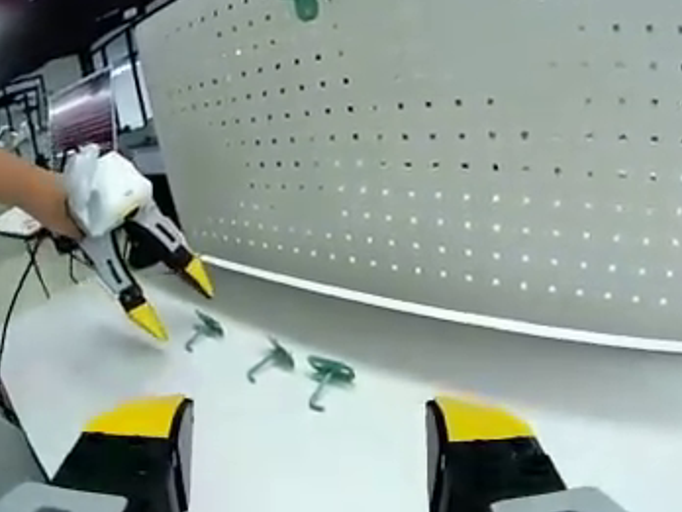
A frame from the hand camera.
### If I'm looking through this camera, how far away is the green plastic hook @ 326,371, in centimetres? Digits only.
33.2

